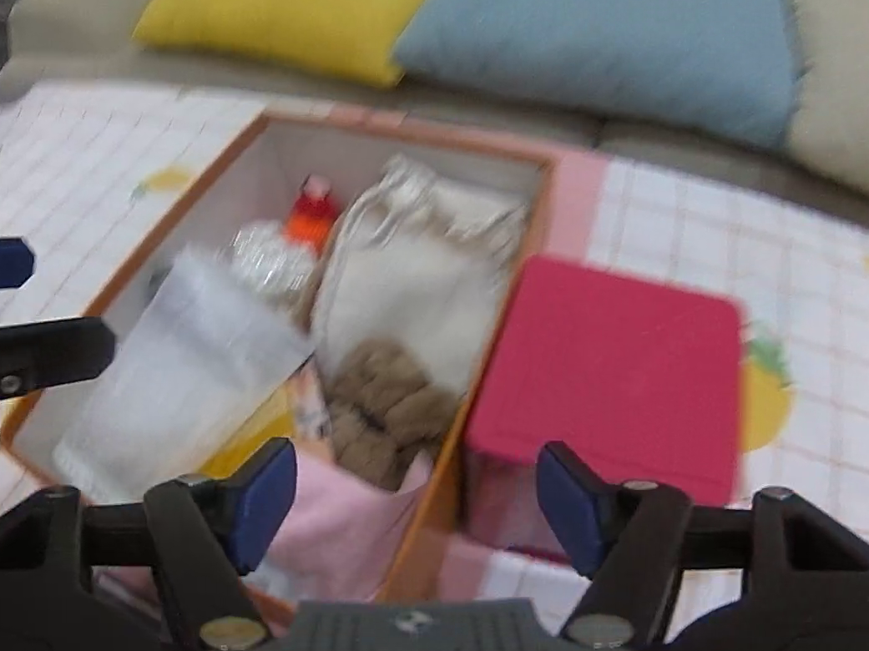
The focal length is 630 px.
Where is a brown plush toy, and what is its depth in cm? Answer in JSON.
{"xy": [388, 414], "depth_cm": 33.3}
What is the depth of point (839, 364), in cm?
40.1
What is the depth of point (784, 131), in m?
0.521
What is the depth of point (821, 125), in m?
0.488
